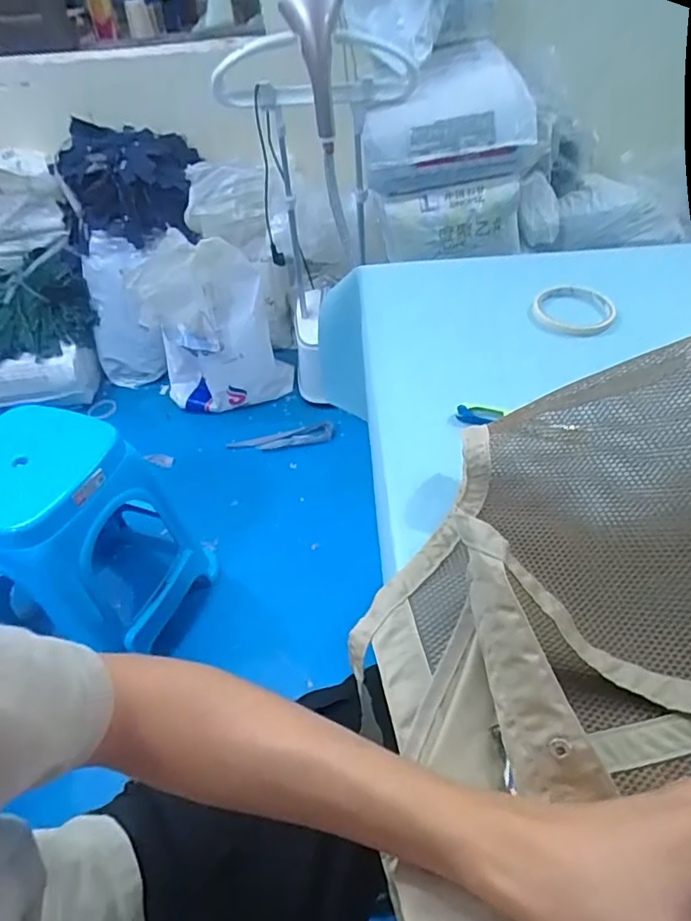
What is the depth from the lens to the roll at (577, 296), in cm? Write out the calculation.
Opposite edges: (531, 306), (617, 317)
Physical size across the line of sight ≈ 10.0 cm
Apparent size = √((617 − 531)² + (317 − 306)²) = 87 px
Focal length ≈ 550 px
Distance from the camera = focal length × physical size / apparent size = 550 × 10.0 / 87 = 63.2 cm
